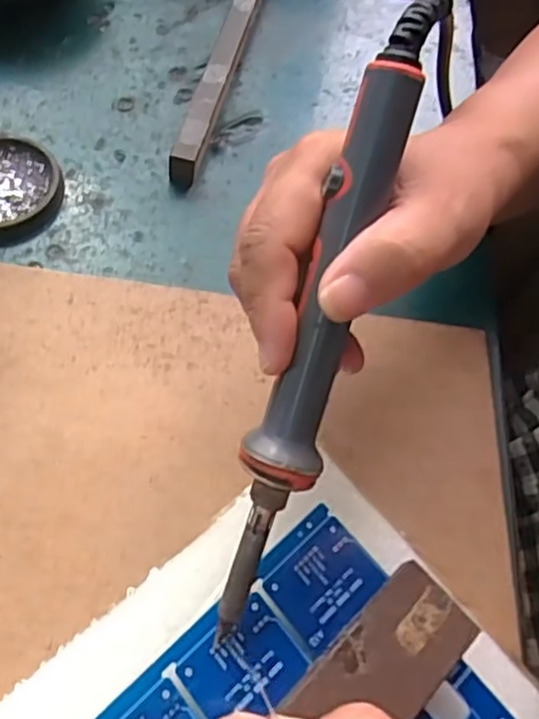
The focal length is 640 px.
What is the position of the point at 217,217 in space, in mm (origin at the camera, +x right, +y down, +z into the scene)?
(-29, -79, 346)

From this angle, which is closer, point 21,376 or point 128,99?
point 21,376

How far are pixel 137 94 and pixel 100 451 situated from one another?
0.738 ft

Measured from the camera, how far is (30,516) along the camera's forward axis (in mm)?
273

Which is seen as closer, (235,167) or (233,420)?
(233,420)

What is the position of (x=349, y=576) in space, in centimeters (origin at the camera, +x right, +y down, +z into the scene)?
(2.8, 7.9, 25.9)

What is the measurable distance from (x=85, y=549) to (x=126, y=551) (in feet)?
0.056

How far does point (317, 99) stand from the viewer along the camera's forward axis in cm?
39.2

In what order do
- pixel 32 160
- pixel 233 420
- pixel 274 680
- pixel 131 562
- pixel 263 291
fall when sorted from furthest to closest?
1. pixel 32 160
2. pixel 233 420
3. pixel 131 562
4. pixel 274 680
5. pixel 263 291

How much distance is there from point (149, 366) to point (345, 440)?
9.7cm

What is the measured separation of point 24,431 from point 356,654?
0.161 m

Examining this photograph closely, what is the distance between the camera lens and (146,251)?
13.06 inches

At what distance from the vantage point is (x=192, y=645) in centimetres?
24.2

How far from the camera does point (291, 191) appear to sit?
20.5 cm

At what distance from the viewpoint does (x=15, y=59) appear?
1.253ft

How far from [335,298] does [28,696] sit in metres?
0.175

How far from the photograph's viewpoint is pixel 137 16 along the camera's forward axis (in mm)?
404

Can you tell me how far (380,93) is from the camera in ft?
0.618

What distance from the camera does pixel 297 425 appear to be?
21.5cm

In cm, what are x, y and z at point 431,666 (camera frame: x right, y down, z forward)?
(5.2, 9.9, 23.7)

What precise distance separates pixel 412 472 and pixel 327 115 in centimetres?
21.8

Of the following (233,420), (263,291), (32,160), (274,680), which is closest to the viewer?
(263,291)

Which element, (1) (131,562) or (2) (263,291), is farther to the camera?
(1) (131,562)
